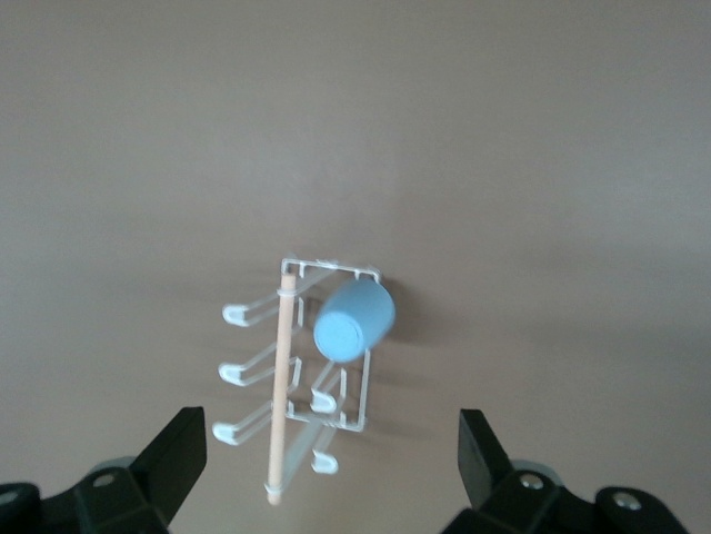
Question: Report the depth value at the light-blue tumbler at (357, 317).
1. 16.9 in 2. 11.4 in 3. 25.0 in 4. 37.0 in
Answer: 1

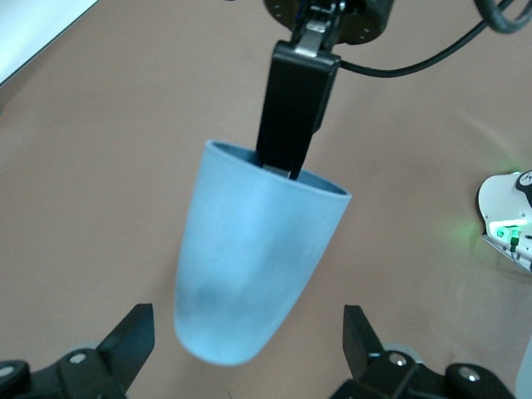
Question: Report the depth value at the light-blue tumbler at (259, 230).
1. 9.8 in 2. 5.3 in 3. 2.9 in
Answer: 2

